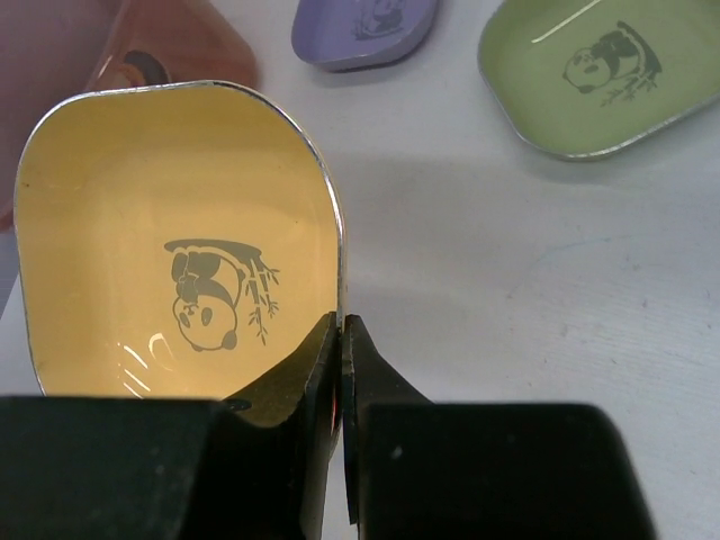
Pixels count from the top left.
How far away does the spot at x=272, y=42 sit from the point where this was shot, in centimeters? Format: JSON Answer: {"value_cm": 48.1}
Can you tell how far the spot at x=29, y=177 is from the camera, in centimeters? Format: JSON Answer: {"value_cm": 16.8}
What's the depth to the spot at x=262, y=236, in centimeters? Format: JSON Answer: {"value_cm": 17.6}
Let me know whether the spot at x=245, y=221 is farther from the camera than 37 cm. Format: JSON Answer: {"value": false}
